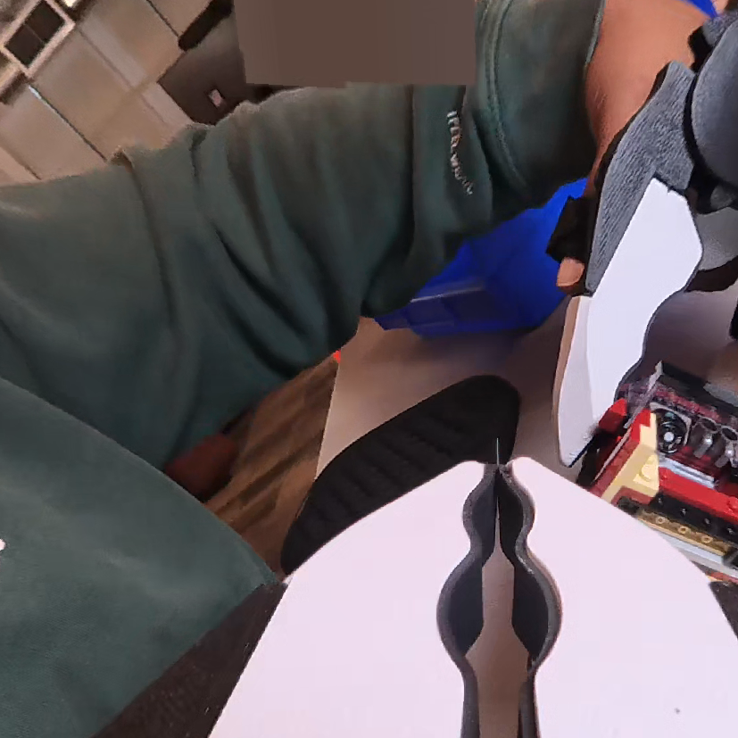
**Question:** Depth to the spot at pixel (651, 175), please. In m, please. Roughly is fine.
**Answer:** About 0.22 meters.

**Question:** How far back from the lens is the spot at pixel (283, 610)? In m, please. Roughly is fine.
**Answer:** It's roughly 0.09 meters from the lens.

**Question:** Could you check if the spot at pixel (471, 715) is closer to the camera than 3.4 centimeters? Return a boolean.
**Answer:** false

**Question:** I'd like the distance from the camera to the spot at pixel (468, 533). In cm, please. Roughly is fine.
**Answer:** That's 10 centimeters.

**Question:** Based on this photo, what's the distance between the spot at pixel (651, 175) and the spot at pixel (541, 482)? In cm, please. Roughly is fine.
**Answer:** 15 centimeters

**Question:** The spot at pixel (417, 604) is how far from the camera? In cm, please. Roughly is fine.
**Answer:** Depth: 9 centimeters.

